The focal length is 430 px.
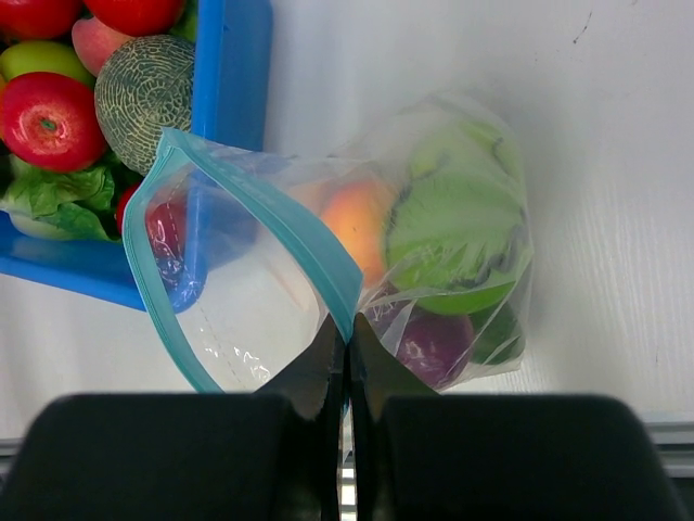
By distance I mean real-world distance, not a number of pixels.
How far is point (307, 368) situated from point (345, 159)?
0.29 metres

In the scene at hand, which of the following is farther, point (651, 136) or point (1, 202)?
point (1, 202)

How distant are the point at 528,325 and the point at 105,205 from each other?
0.39 metres

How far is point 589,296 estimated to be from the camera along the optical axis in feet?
1.11

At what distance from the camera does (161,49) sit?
0.31m

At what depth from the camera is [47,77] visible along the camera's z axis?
0.33 metres

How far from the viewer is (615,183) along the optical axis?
0.32 metres

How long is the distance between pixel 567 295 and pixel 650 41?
0.20 m

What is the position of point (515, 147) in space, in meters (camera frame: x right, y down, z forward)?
(0.129, -0.093, 0.332)

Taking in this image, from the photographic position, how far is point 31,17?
0.35 meters

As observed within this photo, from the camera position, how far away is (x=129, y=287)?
0.33 meters

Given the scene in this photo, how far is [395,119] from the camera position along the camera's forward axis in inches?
14.30

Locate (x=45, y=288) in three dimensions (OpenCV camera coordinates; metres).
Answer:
(-0.391, 0.029, 0.536)

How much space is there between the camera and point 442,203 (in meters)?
0.30

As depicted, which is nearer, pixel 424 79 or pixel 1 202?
pixel 424 79

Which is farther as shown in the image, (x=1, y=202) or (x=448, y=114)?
(x=1, y=202)

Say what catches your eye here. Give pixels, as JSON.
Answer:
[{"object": "zipper", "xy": [261, 201]}]

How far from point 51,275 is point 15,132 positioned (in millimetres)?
114
